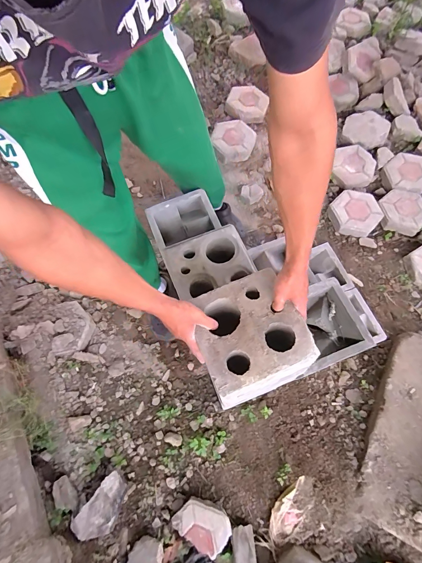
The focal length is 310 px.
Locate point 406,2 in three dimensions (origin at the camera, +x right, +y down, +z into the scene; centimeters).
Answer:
(97.5, -139.3, 155.2)

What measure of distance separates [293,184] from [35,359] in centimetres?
103.8

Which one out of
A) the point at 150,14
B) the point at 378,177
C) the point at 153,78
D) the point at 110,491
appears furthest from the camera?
the point at 378,177

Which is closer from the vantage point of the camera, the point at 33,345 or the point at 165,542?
the point at 165,542

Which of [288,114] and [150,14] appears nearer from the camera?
[150,14]

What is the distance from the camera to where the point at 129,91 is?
525 mm

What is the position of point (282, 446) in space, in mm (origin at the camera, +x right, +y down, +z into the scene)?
(228, 527, 1000)

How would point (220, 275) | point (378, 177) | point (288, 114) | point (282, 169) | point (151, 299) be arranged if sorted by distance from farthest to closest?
point (378, 177) > point (220, 275) > point (151, 299) > point (282, 169) > point (288, 114)

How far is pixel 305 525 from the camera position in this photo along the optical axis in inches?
35.40

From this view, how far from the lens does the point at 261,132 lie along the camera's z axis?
1.480 m

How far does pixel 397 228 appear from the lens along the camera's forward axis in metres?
1.272

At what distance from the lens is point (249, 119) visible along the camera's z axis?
1.450 metres

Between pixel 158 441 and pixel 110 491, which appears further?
pixel 158 441

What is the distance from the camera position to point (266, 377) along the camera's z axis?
54.7 cm

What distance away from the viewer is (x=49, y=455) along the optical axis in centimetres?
96.1

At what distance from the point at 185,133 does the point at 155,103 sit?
0.118m

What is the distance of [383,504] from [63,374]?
3.423 ft

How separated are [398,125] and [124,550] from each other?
1.914m

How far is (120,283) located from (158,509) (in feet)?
2.757

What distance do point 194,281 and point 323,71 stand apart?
0.516 meters

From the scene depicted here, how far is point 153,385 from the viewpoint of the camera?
3.605ft

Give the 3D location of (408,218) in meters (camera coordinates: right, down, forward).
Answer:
(0.793, -0.255, 1.259)

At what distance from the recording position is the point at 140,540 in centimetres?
87.4
